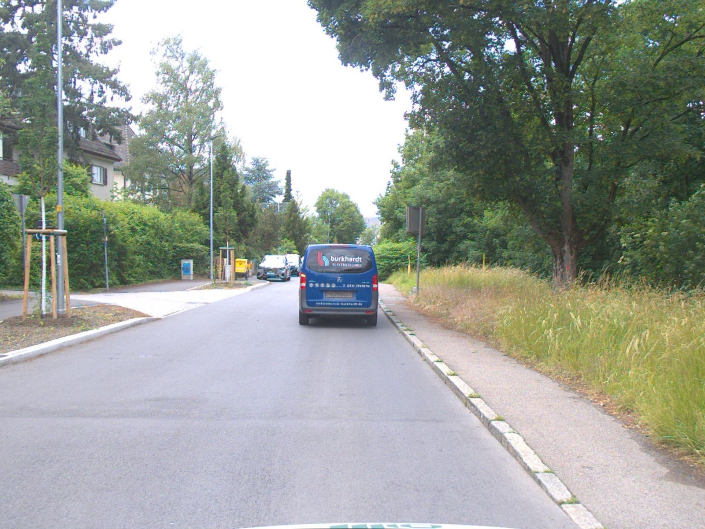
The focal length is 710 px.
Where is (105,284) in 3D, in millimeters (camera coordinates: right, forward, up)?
(-10411, 30017, -789)

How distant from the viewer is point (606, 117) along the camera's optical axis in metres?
22.4

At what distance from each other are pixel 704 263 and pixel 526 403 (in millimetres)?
19796

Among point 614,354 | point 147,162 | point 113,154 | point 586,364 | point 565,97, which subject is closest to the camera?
point 614,354

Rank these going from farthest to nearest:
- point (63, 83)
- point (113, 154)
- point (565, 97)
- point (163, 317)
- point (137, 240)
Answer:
point (113, 154)
point (137, 240)
point (565, 97)
point (163, 317)
point (63, 83)

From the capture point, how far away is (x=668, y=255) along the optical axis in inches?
895

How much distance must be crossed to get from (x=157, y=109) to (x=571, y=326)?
157ft

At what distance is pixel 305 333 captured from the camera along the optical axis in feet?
48.6

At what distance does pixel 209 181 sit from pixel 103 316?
3040 centimetres

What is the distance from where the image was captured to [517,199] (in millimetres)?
21292

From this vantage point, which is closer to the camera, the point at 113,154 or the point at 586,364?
the point at 586,364

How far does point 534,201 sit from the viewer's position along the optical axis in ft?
67.7

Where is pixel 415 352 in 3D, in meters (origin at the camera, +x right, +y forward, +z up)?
(1.07, 12.08, -1.41)

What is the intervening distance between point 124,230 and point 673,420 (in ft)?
91.0

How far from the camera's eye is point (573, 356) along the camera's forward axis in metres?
9.30

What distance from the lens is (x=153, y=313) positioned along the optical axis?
19.0 meters

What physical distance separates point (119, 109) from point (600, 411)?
44471mm

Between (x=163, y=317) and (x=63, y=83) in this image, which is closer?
(x=63, y=83)

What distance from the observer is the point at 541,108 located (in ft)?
63.6

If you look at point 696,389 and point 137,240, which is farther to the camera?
point 137,240

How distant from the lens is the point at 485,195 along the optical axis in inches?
831

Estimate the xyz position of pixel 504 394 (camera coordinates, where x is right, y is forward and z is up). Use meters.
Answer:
(1.66, 7.80, -1.35)

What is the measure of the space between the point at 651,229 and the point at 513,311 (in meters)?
14.0
